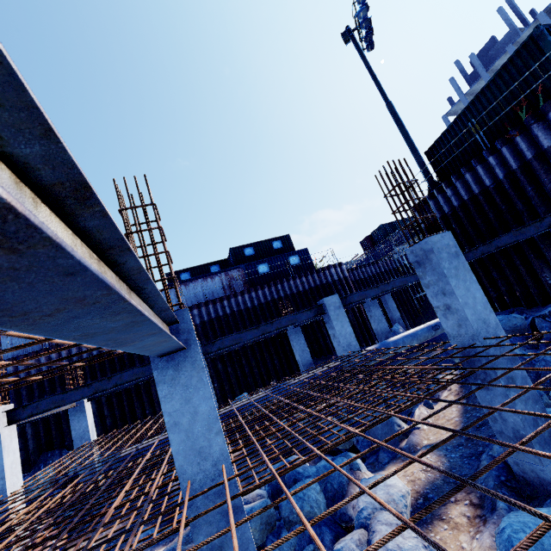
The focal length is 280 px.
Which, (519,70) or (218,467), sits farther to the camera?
(519,70)

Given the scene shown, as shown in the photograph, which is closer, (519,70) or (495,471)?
(495,471)

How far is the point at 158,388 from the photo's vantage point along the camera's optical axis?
3.40 m

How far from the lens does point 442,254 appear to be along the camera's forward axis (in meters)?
5.10

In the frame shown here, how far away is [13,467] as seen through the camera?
6.81 m

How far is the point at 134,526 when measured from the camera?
258 cm

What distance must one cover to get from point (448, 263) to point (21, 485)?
11167 millimetres

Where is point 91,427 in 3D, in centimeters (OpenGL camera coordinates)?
(-759, -628, -1138)

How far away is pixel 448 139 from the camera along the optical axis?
13297 mm

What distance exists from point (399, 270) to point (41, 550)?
28.8 m

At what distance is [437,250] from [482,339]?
1705 mm

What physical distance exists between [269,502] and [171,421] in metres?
4.02

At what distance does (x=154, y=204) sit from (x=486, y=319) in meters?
5.91

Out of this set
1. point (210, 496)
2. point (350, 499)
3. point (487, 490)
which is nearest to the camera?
point (487, 490)

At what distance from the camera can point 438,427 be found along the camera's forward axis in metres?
2.38

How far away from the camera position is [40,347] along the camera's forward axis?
17.6 m

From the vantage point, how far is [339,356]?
893 cm

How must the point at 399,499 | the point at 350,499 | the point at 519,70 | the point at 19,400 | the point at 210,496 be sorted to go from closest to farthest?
the point at 350,499 → the point at 210,496 → the point at 399,499 → the point at 519,70 → the point at 19,400

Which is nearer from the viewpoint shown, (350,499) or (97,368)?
(350,499)

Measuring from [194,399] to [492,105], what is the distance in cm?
1373

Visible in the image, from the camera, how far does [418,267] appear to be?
5492 millimetres

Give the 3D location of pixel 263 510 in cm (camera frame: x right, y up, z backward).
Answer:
(-10, -186, -218)

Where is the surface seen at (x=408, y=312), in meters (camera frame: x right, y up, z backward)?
(12.78, -3.52, -26.47)
